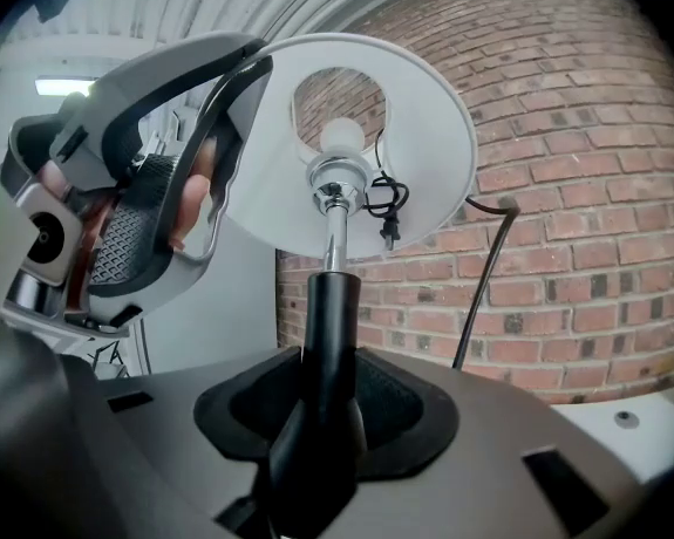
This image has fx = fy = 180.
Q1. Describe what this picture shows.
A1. A wide-angle view over a gripper shows a lamp with a white shade in front of a brick wall, with a hand holding a grey and black handle device at the left.

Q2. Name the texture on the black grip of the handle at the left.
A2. A raised diamond-like pattern

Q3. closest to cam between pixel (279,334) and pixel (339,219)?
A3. pixel (339,219)

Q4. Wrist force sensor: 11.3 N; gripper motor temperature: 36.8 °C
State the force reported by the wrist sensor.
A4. 11.3 N

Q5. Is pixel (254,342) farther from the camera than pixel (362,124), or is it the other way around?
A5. pixel (254,342)

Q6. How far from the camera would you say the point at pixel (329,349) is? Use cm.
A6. 9.9

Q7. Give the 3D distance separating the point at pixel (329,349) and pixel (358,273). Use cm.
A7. 43.6

